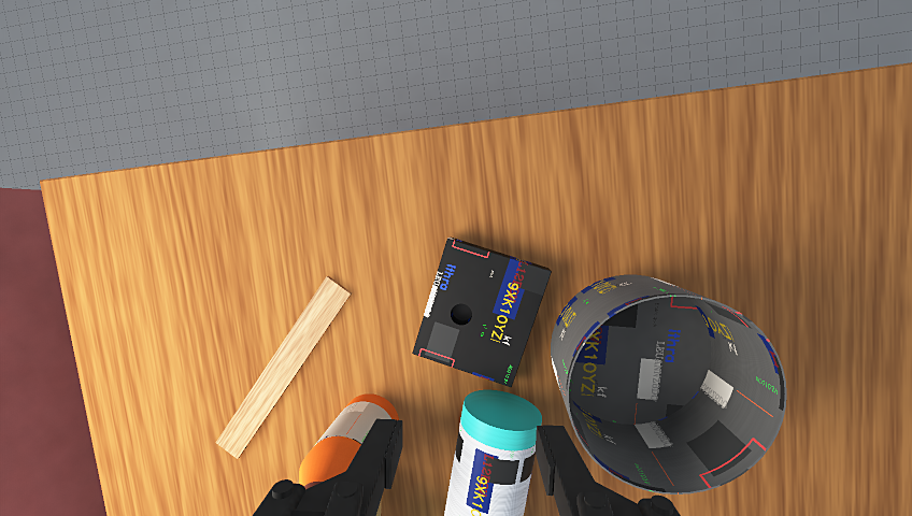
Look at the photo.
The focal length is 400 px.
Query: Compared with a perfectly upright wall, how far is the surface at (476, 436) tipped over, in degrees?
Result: 56
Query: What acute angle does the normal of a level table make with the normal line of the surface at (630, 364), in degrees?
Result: 0
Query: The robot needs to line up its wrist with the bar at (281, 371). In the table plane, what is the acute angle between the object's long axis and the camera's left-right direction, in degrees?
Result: 54
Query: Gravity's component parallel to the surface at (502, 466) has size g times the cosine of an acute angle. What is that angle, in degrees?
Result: 81
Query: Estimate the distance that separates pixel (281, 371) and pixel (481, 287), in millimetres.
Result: 197
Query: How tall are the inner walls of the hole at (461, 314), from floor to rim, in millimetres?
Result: 14
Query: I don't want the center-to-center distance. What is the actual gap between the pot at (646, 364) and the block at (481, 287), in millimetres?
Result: 20
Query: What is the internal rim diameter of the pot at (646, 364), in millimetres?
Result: 123
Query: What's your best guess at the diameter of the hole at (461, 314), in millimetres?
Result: 17
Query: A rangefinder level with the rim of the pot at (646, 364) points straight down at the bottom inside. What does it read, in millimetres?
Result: 80
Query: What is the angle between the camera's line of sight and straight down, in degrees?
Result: 9
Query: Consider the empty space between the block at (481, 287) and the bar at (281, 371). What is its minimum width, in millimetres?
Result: 67
